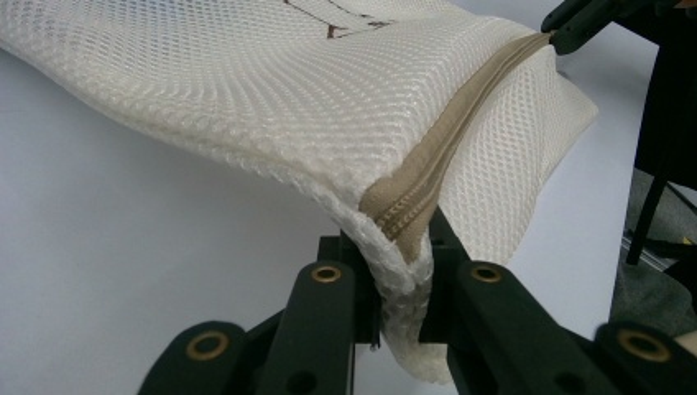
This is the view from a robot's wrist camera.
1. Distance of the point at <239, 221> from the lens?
It's about 0.150 m away.
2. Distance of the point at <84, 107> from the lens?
It's about 0.162 m away.
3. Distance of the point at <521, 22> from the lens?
It's about 0.351 m away.
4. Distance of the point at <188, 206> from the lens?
It's about 0.148 m away.
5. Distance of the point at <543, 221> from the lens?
It's about 0.197 m away.
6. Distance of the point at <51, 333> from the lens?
It's about 0.111 m away.
